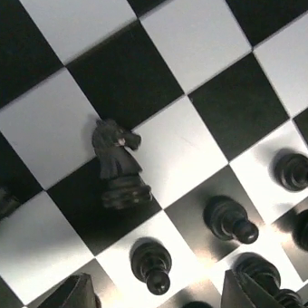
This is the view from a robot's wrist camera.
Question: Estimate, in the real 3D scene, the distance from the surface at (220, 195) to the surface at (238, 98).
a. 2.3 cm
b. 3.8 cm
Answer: b

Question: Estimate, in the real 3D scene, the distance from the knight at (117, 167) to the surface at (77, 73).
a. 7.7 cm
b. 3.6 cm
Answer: b

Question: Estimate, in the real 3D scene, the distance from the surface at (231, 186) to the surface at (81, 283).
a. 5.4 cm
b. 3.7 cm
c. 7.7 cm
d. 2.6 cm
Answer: c

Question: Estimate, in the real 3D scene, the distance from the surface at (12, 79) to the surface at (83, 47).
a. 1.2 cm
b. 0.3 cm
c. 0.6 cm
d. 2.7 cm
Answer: d

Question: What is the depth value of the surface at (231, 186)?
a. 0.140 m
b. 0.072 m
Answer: a

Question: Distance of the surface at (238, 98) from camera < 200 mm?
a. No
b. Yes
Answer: b

